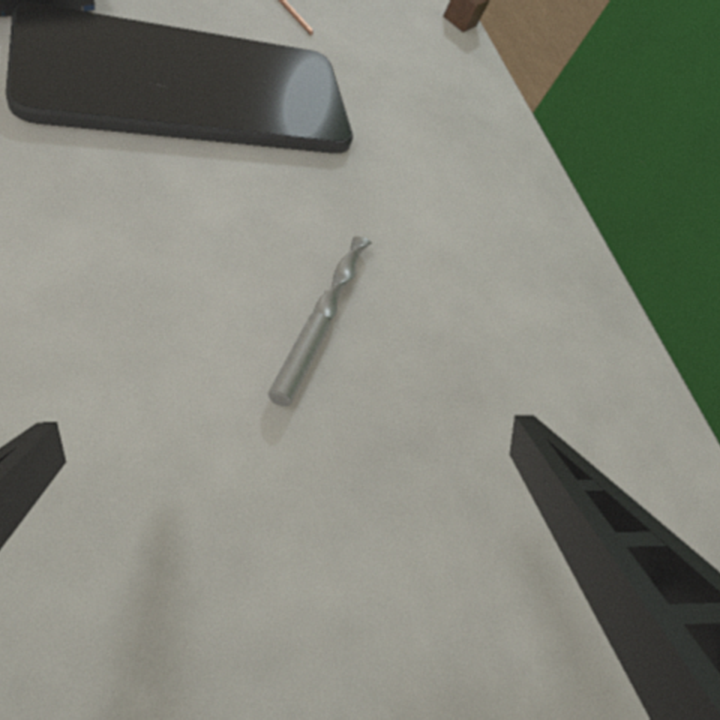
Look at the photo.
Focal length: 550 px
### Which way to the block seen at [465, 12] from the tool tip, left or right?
Easy: right.

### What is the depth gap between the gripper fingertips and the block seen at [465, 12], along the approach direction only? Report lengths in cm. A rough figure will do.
33 cm more.

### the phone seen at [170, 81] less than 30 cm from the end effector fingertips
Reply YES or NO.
YES

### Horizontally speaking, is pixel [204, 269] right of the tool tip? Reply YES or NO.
NO

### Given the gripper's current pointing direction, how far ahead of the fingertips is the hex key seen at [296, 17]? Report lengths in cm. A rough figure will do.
28 cm in the pointing direction.

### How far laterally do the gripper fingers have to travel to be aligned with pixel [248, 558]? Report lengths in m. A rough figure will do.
Roughly 0.02 m left for pixel [248, 558].

